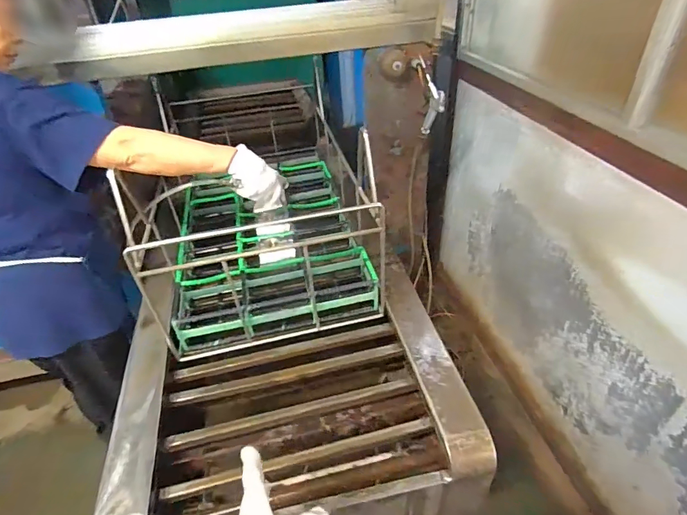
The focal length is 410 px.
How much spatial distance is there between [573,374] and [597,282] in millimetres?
328

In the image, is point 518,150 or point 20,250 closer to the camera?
point 20,250

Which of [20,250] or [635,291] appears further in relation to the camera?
[635,291]

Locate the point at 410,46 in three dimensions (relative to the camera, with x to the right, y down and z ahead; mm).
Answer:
(197, -620, 1216)

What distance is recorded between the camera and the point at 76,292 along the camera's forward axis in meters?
0.938

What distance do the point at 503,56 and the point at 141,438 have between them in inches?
58.39

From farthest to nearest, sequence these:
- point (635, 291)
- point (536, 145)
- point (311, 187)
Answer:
point (311, 187) > point (536, 145) > point (635, 291)

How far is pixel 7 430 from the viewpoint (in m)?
1.702

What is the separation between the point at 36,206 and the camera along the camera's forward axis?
873mm

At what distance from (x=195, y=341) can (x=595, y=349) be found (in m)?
1.043

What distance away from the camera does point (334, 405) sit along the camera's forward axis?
0.890m

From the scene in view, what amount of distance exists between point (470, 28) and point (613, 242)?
91.1cm

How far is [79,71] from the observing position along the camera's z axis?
1051 mm

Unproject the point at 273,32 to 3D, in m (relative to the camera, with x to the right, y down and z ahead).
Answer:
(-0.207, -0.659, 1.215)

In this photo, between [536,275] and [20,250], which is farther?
[536,275]

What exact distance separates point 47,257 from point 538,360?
57.00 inches

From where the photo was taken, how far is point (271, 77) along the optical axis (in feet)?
5.106

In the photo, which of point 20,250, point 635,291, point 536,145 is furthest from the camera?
point 536,145

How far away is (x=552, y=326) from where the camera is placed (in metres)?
1.299

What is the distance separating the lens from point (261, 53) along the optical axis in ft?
4.107

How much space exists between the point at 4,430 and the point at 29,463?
19.9 centimetres

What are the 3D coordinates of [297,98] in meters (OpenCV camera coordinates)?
(-0.178, -0.616, 1.605)

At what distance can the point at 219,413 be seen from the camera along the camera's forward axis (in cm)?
105.8
